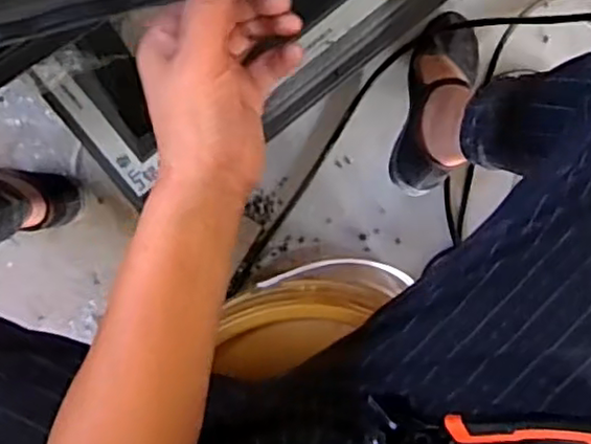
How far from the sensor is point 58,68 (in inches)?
27.83

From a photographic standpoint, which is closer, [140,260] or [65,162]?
[140,260]

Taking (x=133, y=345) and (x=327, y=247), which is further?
(x=327, y=247)

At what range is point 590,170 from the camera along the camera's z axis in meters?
0.423

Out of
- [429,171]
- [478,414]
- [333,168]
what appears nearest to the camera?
[478,414]

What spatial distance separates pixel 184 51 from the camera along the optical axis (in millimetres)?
355

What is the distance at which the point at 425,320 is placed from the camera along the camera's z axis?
18.85 inches

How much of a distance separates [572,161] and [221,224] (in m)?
0.240

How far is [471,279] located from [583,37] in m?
0.556

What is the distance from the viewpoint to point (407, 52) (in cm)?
88.6

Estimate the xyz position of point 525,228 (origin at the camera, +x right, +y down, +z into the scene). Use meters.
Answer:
(0.156, 0.005, 0.443)

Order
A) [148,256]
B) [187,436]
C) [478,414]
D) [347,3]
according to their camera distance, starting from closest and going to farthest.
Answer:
[148,256] → [187,436] → [478,414] → [347,3]

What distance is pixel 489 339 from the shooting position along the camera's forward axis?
17.82 inches

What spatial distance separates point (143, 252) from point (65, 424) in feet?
0.344

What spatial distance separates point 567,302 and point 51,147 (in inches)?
29.39

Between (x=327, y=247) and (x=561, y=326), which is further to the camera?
(x=327, y=247)

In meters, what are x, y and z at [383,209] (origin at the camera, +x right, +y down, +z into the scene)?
(0.125, -0.017, 0.936)

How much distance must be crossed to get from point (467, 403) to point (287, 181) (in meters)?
0.531

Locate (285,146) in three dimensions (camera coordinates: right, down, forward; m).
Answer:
(-0.012, -0.104, 0.930)

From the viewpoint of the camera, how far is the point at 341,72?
2.451ft

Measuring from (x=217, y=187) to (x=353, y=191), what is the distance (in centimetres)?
58.7

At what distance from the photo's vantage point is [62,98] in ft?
2.327

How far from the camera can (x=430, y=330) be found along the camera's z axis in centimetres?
47.5
